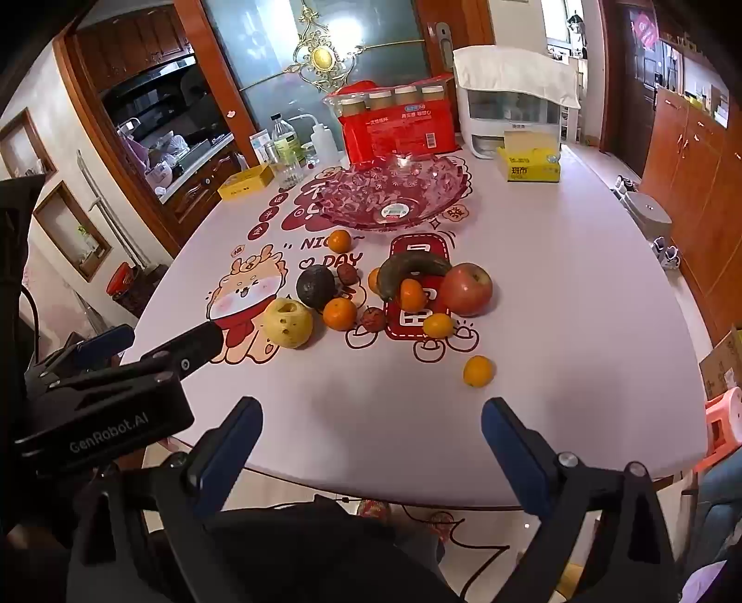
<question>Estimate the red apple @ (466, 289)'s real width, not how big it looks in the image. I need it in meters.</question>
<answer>0.064 meters</answer>
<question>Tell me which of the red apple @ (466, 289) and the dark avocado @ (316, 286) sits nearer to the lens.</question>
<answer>The red apple</answer>
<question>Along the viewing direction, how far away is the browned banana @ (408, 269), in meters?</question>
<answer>0.368 meters</answer>
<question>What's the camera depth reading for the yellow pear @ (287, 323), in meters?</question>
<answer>0.347 meters</answer>
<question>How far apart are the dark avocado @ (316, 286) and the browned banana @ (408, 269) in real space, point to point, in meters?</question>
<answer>0.128 meters</answer>
